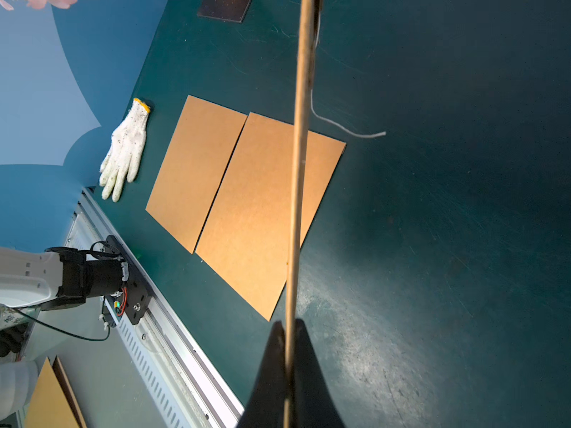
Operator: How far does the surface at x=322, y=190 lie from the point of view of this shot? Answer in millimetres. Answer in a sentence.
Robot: The distance from the camera to the surface at x=322, y=190 is 306 millimetres.
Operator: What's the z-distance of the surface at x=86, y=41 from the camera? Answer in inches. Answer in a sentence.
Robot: The surface at x=86, y=41 is at a depth of 20.4 inches.
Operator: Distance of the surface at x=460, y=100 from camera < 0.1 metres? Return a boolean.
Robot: False
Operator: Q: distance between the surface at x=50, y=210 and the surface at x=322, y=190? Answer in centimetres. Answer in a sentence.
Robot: From the surface at x=50, y=210 to the surface at x=322, y=190 it is 73.7 centimetres.
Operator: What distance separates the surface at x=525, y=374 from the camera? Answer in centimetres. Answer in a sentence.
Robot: The distance between the lens and the surface at x=525, y=374 is 20.2 centimetres.
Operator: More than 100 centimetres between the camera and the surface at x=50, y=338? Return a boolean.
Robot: False
